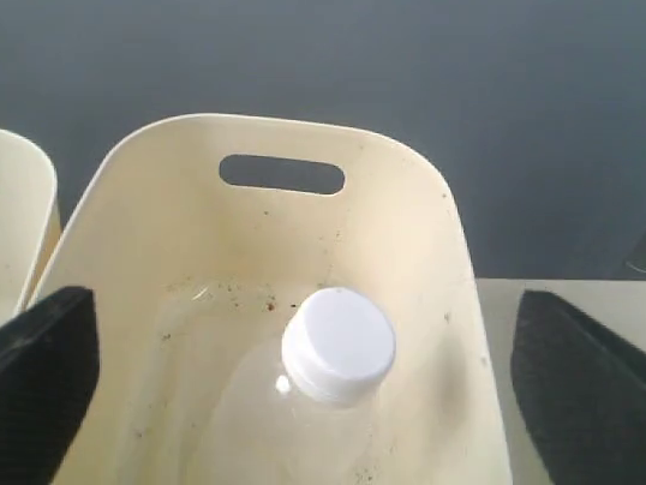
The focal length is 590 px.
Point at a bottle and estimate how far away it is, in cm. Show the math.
Location: (292, 413)
Edges: (235, 370), (369, 437)
Apparent span = √((369 - 235)² + (437 - 370)²) = 150 px
True span ≈ 8.8 cm
Distance = focal length × true span / apparent span = 590 × 8.8 / 150 = 34.6 cm
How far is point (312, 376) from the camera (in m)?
0.200
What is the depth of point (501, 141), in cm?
75.9
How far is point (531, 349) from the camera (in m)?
0.113
